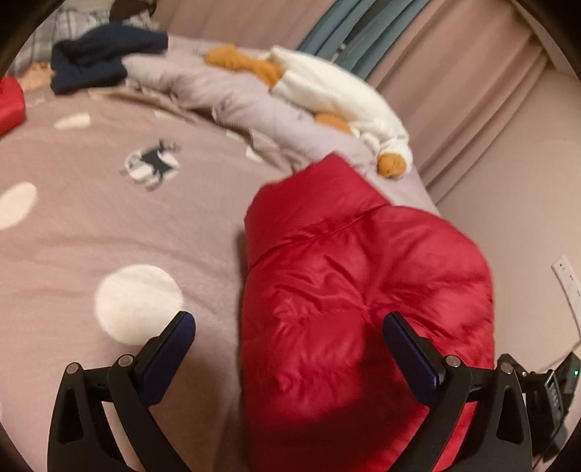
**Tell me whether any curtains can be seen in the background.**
Yes, there are curtains in the background.

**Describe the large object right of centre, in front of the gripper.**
A puffy red fabric item

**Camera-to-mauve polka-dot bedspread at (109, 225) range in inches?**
5.7 inches.

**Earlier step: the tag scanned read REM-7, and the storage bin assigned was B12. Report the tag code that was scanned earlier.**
REM-7

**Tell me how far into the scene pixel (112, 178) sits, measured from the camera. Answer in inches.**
6.6 inches.

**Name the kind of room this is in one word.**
Bedroom

